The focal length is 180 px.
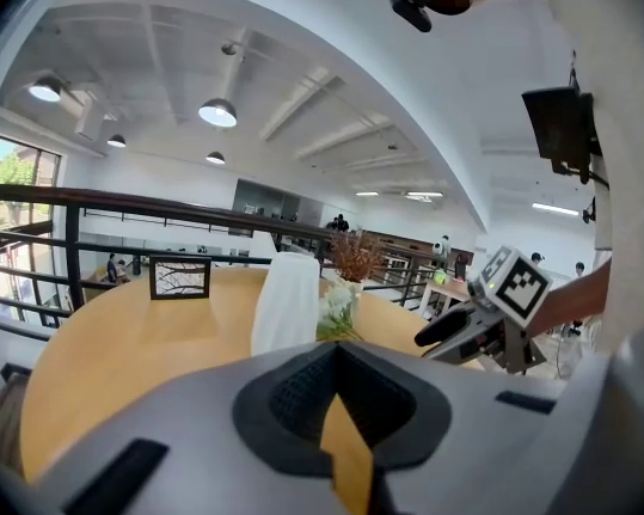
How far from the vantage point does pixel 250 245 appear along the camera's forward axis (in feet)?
17.720

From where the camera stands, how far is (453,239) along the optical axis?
4493mm

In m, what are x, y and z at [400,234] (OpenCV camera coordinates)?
(2.529, -0.735, 5.453)

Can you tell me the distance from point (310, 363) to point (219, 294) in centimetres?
47.8

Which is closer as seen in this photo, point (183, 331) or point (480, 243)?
point (183, 331)

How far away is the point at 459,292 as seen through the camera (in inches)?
46.93

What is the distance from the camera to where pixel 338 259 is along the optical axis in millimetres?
587

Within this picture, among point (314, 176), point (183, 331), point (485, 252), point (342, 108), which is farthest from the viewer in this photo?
point (314, 176)

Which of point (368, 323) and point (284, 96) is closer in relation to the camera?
point (368, 323)

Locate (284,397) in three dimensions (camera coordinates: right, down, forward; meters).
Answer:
(-0.017, 0.060, 0.066)

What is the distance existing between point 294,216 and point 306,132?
2822 millimetres

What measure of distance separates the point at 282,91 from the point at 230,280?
387.5 centimetres

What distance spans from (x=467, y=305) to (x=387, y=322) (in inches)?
12.62

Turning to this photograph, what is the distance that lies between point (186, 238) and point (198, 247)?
439 mm

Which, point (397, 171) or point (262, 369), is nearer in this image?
point (262, 369)

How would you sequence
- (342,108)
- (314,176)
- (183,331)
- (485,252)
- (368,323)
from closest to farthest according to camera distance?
1. (183,331)
2. (368,323)
3. (342,108)
4. (485,252)
5. (314,176)

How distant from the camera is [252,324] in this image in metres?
0.379

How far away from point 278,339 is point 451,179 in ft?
8.869

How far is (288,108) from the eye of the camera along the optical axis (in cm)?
306.8

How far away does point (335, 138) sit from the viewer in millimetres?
3830

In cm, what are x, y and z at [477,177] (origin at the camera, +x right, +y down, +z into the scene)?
(275.4, -144.8, 241.6)

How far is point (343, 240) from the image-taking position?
59.1cm

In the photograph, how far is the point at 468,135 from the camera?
198.5 cm
